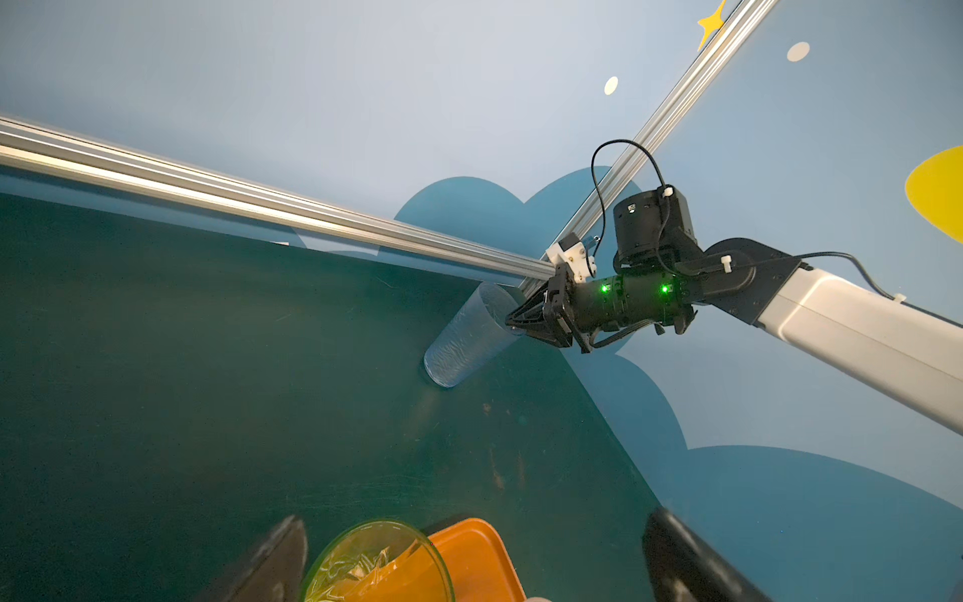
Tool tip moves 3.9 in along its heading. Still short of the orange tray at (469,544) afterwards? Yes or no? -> Yes
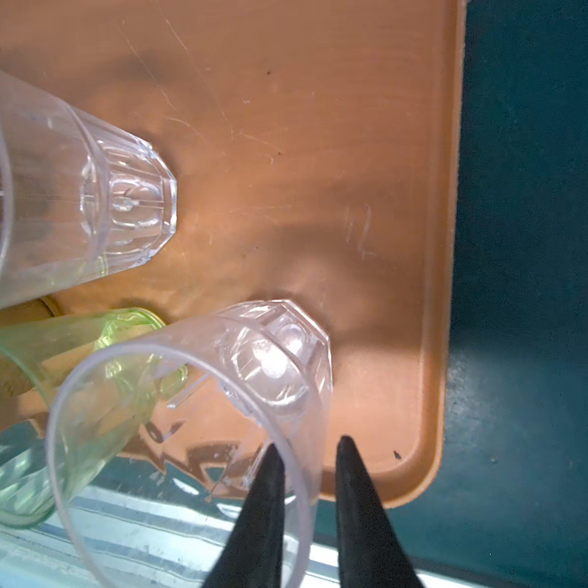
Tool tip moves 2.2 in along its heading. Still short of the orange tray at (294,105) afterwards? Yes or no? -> Yes
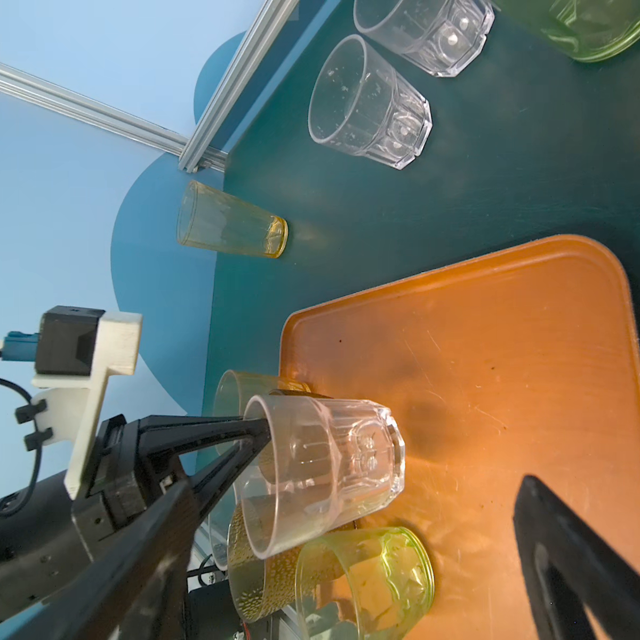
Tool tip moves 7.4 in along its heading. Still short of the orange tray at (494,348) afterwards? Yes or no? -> No
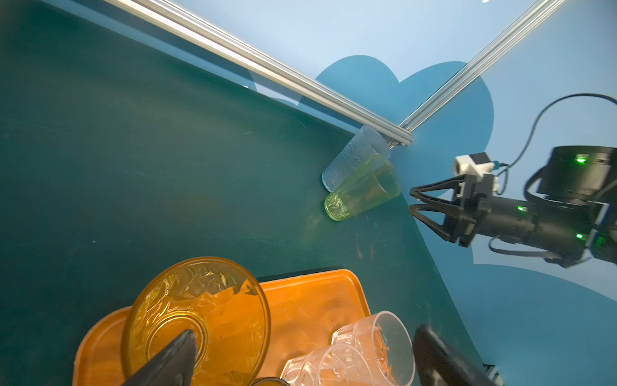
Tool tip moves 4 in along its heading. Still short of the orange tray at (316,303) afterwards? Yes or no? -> Yes
